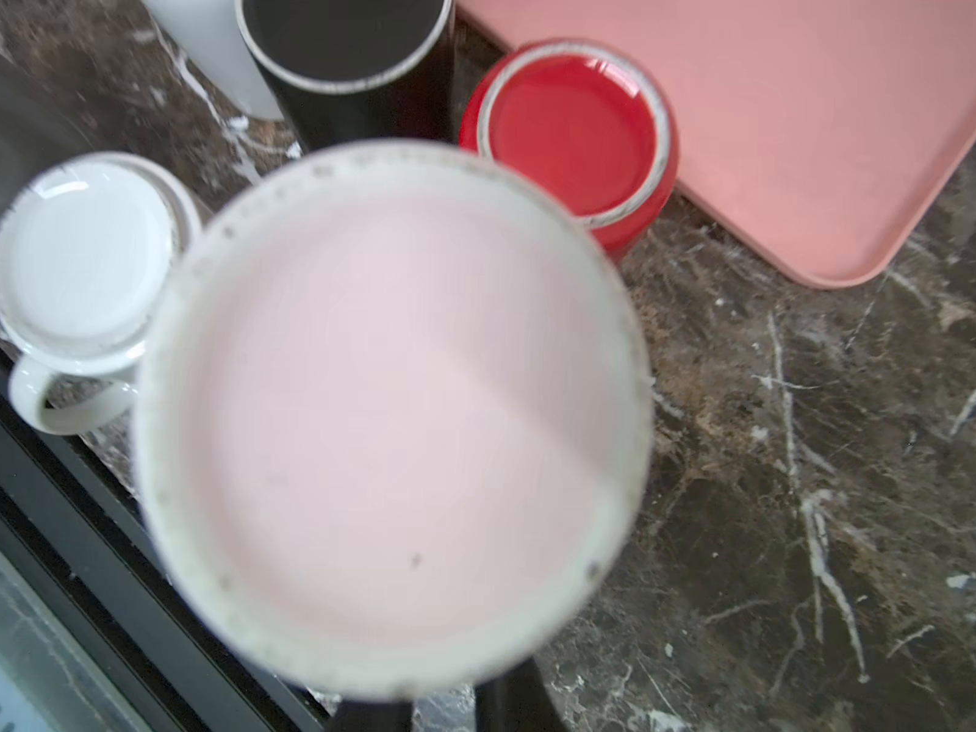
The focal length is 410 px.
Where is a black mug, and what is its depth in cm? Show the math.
Pixel: (354, 62)
Endpoints: (263, 75), (451, 75)
Size in the image = 451 - 263 = 188 px
Physical size ≈ 7.0 cm
Depth = focal length * physical size / size in the image = 410 * 7.0 / 188 = 15.3 cm
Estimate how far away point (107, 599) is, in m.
0.209
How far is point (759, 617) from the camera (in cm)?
20.4
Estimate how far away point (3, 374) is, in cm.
22.8
